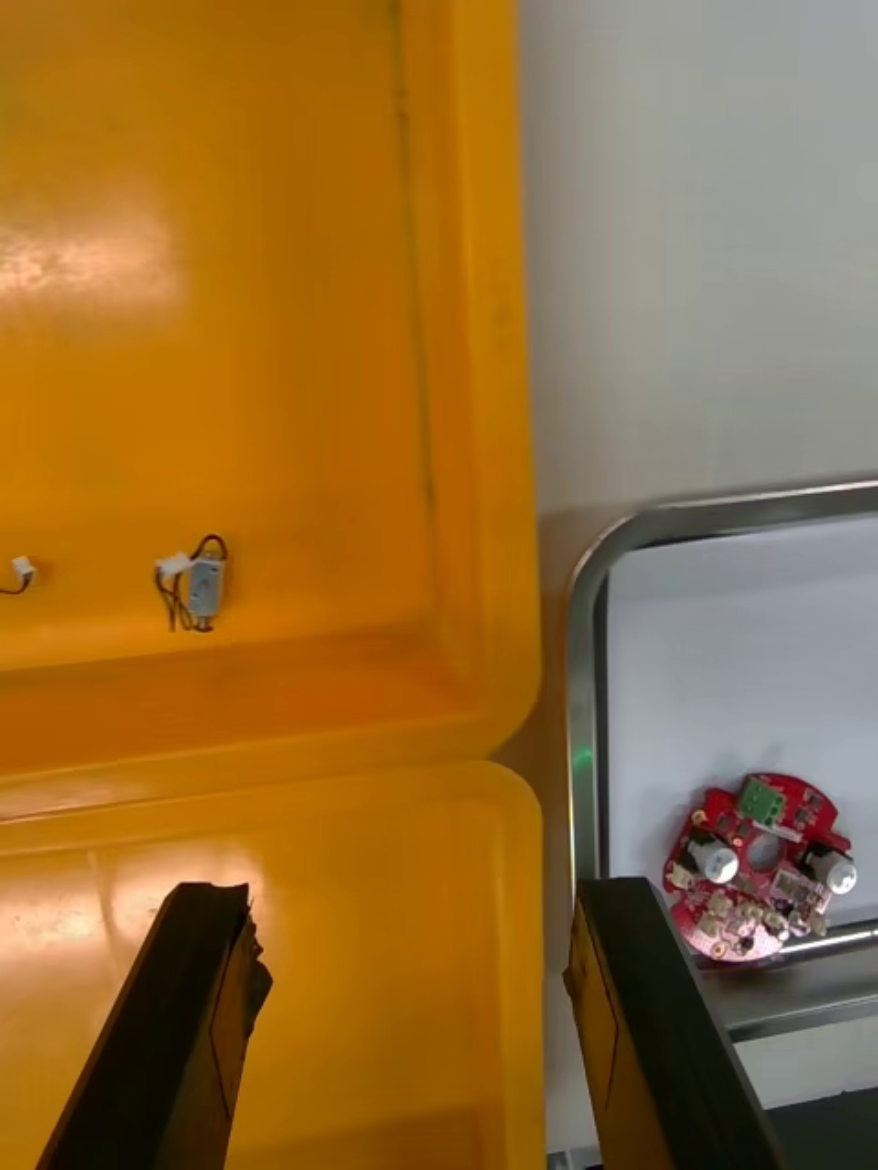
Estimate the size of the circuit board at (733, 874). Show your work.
Real span: about 8.0 cm
Opposite edges: (676, 898), (834, 834)
Apparent span = sqrt((834 - 676)^2 + (898 - 834)^2) = 170 px
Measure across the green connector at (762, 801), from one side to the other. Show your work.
Real span: about 1.6 cm
Opposite edges: (755, 819), (770, 786)
Apparent span = sqrt((770 - 755)^2 + (819 - 786)^2) = 36 px
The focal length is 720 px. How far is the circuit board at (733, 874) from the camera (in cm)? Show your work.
Distance = focal length * real span / apparent span = 720 * 8.0 / 170 = 33.9 cm
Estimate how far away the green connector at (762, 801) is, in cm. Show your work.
Distance = focal length * real span / apparent span = 720 * 1.6 / 36 = 32.0 cm
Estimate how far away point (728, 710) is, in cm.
30.5
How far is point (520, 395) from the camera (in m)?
0.19
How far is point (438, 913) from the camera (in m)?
0.32
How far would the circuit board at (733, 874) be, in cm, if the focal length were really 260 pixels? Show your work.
Distance = focal length * real span / apparent span = 260 * 8.0 / 170 = 12.2 cm
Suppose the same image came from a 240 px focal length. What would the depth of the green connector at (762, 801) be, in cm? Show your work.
Distance = focal length * real span / apparent span = 240 * 1.6 / 36 = 10.7 cm
